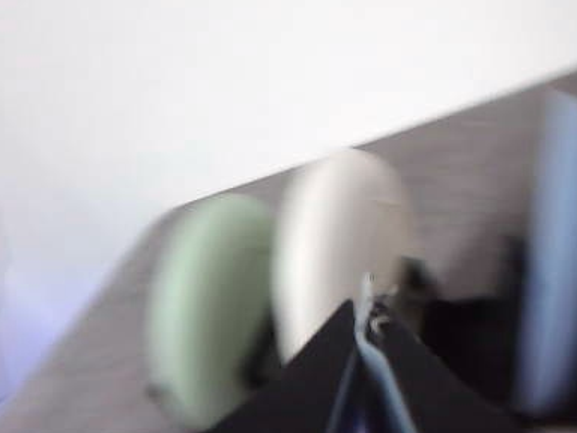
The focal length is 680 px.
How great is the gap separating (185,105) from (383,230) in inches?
24.14

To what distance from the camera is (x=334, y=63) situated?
2.942 ft

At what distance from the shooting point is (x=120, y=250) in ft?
4.393

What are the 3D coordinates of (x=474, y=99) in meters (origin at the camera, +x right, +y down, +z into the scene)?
(0.239, -0.150, 0.849)

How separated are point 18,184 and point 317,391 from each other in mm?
1336

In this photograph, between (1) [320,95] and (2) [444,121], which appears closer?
(2) [444,121]

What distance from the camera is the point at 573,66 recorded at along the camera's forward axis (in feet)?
2.500

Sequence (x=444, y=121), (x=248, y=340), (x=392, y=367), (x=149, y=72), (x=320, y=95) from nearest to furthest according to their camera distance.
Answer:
1. (x=392, y=367)
2. (x=248, y=340)
3. (x=444, y=121)
4. (x=320, y=95)
5. (x=149, y=72)

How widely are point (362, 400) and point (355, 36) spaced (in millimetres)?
784

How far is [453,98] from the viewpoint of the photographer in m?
0.861

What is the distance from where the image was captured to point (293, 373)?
99 mm

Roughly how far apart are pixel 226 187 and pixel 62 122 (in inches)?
11.33

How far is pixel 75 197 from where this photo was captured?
1.296 m

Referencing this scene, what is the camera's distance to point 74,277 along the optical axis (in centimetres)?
140.7

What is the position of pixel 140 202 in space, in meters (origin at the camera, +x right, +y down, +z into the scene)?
(-0.259, -0.026, 1.236)

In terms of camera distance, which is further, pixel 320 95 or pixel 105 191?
pixel 105 191

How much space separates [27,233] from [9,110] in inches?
13.34

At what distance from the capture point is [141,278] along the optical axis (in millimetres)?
1048

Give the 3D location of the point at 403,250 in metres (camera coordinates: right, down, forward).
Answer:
(0.092, 0.027, 0.539)

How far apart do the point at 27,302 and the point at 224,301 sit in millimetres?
858

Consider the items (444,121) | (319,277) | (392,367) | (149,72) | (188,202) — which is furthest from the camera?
(188,202)

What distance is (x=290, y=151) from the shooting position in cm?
103.5

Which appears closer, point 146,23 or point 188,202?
point 146,23
